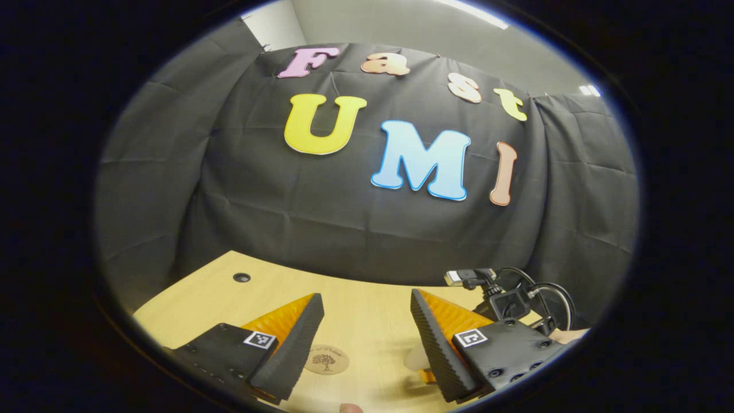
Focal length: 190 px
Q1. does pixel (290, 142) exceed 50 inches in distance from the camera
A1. No.

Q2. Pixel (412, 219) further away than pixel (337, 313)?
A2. Yes.

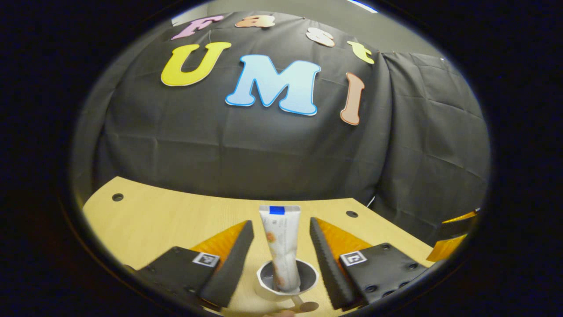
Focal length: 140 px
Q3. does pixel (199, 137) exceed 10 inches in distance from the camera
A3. Yes.

